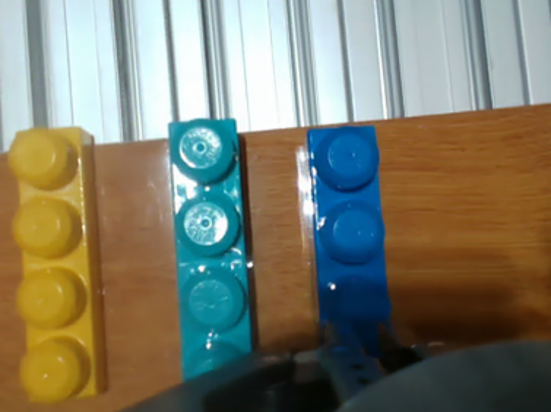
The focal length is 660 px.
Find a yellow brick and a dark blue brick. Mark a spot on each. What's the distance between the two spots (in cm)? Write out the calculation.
Yellow brick: at (50, 269), depth: about 29.6 cm
Dark blue brick: at (347, 241), depth: about 27.8 cm
Gap in the image plane: about 13.1 cm
Depth gap = 29.6 - 27.8 = 1.8 cm
Straight-line distance = sqrt(gap in the image plane^2 + depth gap^2) = sqrt(13.1^2 + 1.8^2) = 13.2 cm
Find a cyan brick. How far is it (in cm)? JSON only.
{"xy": [211, 247], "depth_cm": 27.6}
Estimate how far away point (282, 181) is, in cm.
33.3
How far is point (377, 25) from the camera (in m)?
0.343
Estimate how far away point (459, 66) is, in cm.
34.1
